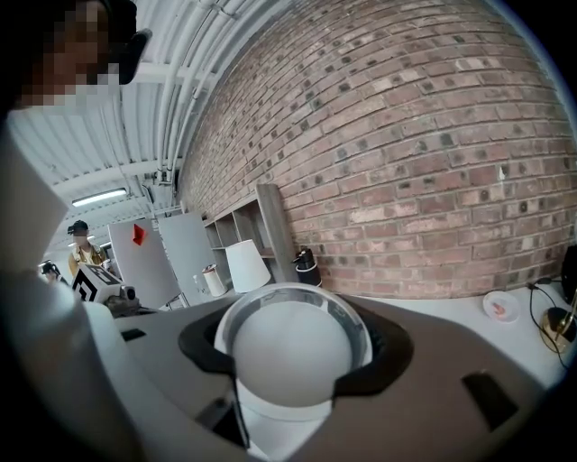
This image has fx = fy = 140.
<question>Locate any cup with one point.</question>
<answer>(293, 353)</answer>
